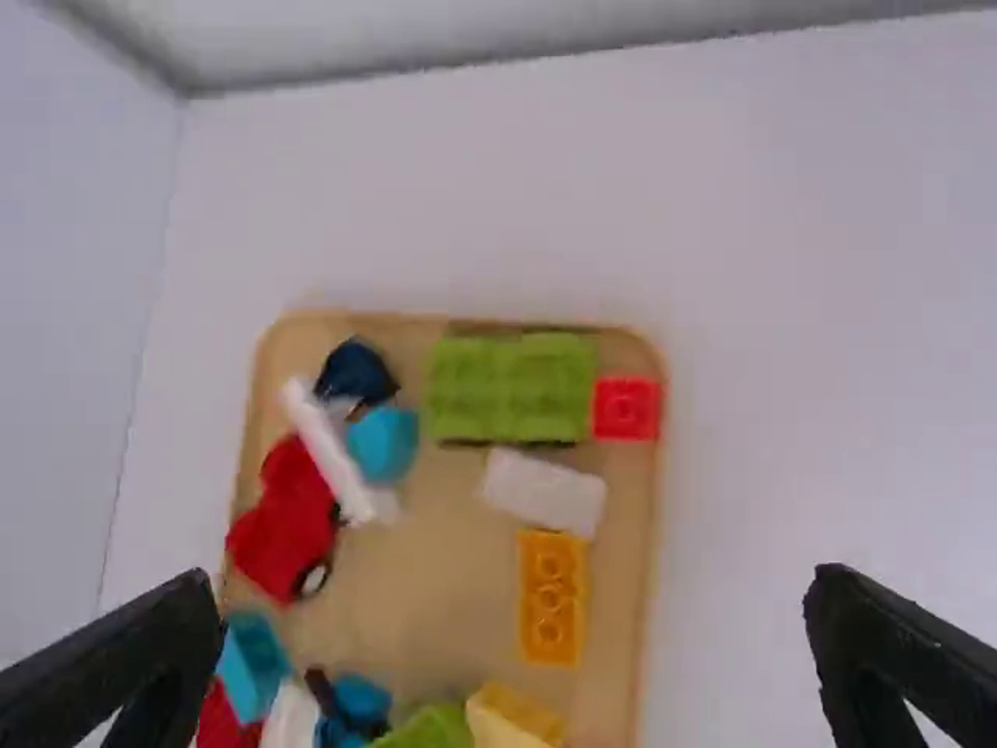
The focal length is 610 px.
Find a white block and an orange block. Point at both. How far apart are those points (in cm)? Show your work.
White block: pixel (541, 491), depth ≈ 32.1 cm
Orange block: pixel (553, 597), depth ≈ 30.5 cm
Offset across the image ≈ 5.1 cm
Depth offset = 32.1 - 30.5 = 1.6 cm
Distance = √(offset across the image² + depth offset²) = √(5.1² + 1.6²) = 5.3 cm
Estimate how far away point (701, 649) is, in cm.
30.0
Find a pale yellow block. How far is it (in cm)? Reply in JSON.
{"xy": [514, 716], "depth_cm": 30.0}
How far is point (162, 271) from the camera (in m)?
0.459
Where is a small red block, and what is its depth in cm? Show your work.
Location: (627, 407)
Edges: (591, 407), (661, 411)
Size in pixels = √((661 - 591)² + (411 - 407)²) = 70 px
True size ≈ 3.5 cm
Distance = focal length · true size / size in pixels = 610 · 3.5 / 70 = 30.5 cm
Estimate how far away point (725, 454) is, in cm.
31.0
